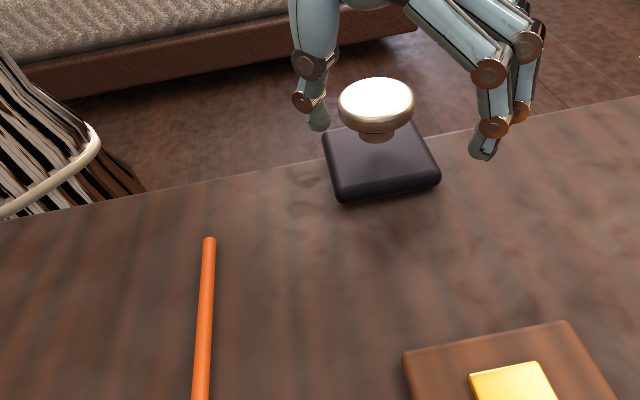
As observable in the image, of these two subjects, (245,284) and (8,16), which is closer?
(245,284)

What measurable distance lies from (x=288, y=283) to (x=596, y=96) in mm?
1794

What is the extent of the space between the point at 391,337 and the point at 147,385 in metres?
0.15

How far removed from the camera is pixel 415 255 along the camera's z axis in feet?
0.90

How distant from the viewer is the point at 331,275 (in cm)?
27.1

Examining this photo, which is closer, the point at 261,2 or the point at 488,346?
the point at 488,346

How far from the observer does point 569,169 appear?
310 millimetres

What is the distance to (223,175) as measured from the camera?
1.52 meters

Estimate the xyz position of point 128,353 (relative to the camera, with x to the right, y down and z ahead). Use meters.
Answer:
(-0.127, 0.102, 0.251)

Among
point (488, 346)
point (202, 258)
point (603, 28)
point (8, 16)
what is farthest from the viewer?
point (603, 28)

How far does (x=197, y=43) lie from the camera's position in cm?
175.3

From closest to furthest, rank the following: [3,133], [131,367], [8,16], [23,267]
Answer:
[131,367] → [23,267] → [3,133] → [8,16]

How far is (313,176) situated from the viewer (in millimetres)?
343

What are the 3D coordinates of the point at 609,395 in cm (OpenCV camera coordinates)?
(14.6, 9.9, 19.0)

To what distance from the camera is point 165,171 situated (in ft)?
5.19

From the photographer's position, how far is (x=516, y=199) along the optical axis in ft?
0.97

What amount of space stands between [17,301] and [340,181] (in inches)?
10.54

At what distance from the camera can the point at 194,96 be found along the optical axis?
196.7 centimetres

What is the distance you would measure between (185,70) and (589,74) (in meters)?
1.85

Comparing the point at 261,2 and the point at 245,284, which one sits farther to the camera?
the point at 261,2

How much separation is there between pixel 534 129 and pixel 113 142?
1858mm

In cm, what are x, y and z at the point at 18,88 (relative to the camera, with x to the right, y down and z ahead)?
(-52.1, -19.3, 65.2)

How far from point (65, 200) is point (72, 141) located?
0.12m
